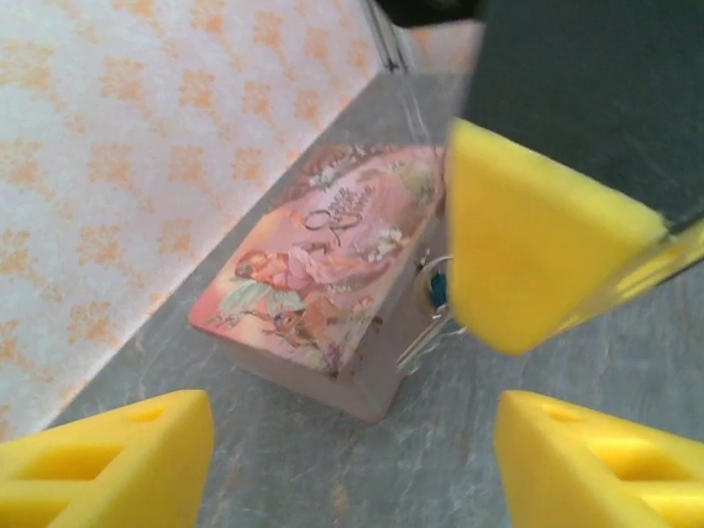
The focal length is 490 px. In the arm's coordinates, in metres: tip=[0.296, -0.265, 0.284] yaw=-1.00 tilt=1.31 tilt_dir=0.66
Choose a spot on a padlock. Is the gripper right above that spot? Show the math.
Padlock: at (436, 290)
Going straight down, the gripper lands: below the picture
Gap right in the picture: about -0.011 m
Gap up in the picture: about 0.229 m
Picture right, in the arm's axes = (cos(yaw), sin(yaw)) = (cos(-1.00), sin(-1.00)) = (0.540, -0.841)
Picture up, in the arm's axes = (-sin(yaw), cos(yaw)) = (0.841, 0.540)
Move = gap right * picture right + gap up * picture up = -0.011 * (0.540, -0.841) + 0.229 * (0.841, 0.540) = (0.187, 0.133) m
Target = tip + move = (0.296, -0.265) + (0.187, 0.133) = (0.483, -0.132) m
Length of the move = sqrt(0.187^2 + 0.133^2) = 0.229 m
Lined up (within 0.02 m)? 0.229 >= 0.02, so no
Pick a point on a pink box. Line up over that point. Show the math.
Pink box: at (315, 274)
Going straight down, the gripper lands: below the picture
Gap right in the picture: about -0.101 m
Gap up in the picture: about 0.232 m
Picture right, in the arm's axes = (cos(yaw), sin(yaw)) = (cos(-1.00), sin(-1.00)) = (0.540, -0.841)
Picture up, in the arm's axes = (-sin(yaw), cos(yaw)) = (0.841, 0.540)
Move = gap right * picture right + gap up * picture up = -0.101 * (0.540, -0.841) + 0.232 * (0.841, 0.540) = (0.141, 0.210) m
Target = tip + move = (0.296, -0.265) + (0.141, 0.210) = (0.437, -0.055) m
Length of the move = sqrt(0.141^2 + 0.210^2) = 0.253 m
Lined up already (within 0.02 m)? 0.253 >= 0.02, so no
